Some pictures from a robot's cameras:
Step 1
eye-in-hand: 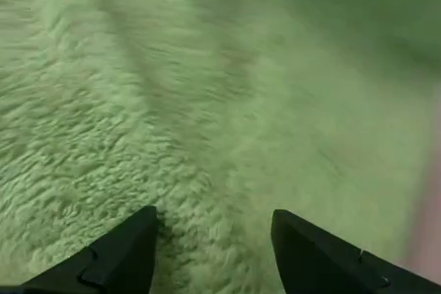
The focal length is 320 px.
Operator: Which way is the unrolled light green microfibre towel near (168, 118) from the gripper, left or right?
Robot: left
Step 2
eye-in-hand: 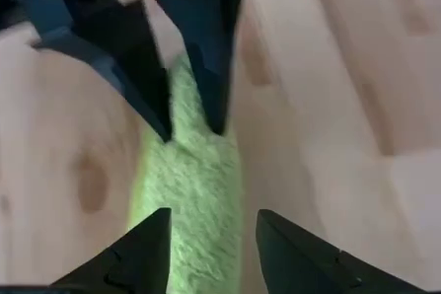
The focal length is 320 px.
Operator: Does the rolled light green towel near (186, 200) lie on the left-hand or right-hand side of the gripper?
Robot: left
